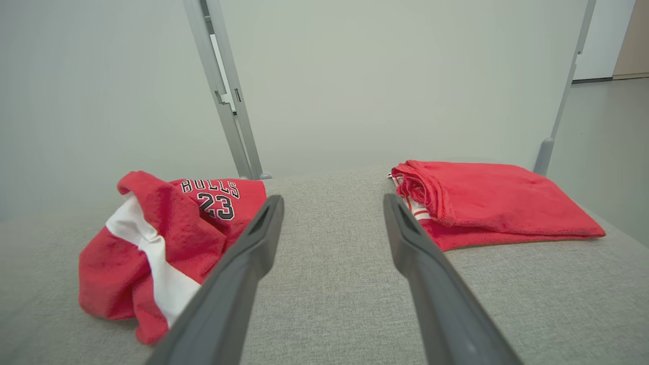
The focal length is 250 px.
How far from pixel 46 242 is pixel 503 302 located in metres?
0.596

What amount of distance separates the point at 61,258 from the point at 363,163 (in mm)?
702

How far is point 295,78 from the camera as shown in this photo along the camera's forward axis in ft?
2.232

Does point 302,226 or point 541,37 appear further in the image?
point 541,37

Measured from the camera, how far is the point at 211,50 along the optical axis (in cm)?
64.3

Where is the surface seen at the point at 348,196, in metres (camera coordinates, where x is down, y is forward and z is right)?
(0.023, 0.377, 0.037)

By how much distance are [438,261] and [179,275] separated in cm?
21.6

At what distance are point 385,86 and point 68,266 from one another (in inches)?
29.14

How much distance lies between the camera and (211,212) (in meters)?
0.252

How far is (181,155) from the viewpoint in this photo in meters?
0.762

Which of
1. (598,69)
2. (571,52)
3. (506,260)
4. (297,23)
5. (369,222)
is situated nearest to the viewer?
(506,260)

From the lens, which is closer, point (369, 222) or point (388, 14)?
point (369, 222)

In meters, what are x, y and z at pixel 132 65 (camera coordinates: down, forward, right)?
(-0.307, 0.641, -0.506)

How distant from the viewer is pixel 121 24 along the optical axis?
598 millimetres

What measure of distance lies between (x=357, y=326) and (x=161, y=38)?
0.772m

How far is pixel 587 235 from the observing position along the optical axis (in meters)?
0.261

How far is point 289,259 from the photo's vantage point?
273 mm

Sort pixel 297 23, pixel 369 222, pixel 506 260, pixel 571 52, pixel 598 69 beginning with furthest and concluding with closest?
pixel 598 69 > pixel 571 52 > pixel 297 23 > pixel 369 222 > pixel 506 260

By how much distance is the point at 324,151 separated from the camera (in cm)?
78.1

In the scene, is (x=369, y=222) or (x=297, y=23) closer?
(x=369, y=222)

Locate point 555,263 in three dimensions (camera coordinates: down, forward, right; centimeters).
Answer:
(8.1, 23.9, 22.9)

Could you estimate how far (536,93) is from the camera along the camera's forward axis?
73.4 centimetres

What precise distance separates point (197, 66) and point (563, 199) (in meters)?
0.792
